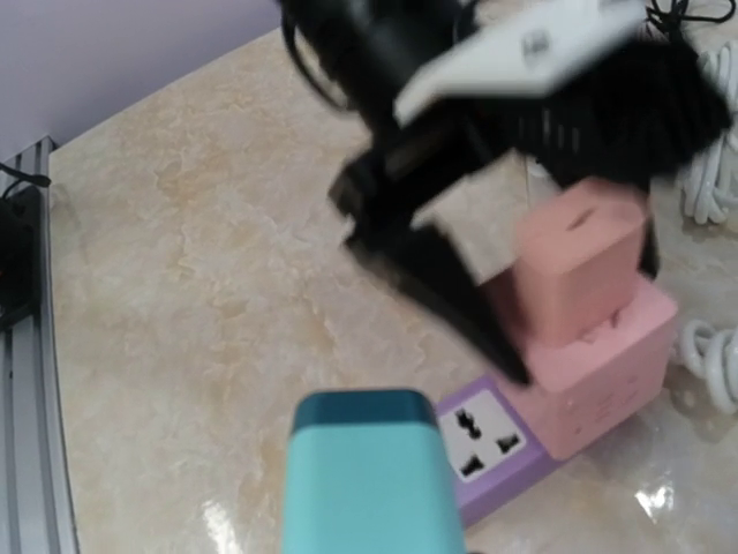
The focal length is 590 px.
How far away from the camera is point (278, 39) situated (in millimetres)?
643

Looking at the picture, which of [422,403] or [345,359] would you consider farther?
[345,359]

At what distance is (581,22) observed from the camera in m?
0.134

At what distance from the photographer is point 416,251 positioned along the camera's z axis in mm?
181

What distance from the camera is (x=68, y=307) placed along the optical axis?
44.4cm

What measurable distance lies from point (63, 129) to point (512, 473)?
676 mm

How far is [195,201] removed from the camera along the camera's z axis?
48.2 cm

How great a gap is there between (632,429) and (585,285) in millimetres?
127

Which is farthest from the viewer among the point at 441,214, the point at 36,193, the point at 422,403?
the point at 36,193

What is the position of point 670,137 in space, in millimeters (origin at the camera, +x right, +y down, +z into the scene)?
(67, -30, 117)

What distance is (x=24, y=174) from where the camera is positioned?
1.756 ft

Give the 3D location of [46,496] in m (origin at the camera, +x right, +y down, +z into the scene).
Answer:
(-0.200, 0.139, 0.332)

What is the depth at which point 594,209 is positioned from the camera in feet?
0.580

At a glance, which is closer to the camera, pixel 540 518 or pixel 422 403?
pixel 422 403

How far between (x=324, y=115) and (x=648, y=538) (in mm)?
410

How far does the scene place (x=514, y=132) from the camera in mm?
145

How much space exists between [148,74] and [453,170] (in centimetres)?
59.9

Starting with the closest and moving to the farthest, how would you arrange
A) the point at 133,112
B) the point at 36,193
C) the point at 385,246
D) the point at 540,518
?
1. the point at 385,246
2. the point at 540,518
3. the point at 36,193
4. the point at 133,112

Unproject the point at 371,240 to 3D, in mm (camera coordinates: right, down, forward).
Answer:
(3, -12, 194)

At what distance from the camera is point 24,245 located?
501 mm

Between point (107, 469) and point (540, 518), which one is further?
point (107, 469)

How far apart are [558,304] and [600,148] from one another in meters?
0.070

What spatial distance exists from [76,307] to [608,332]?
39.7 cm
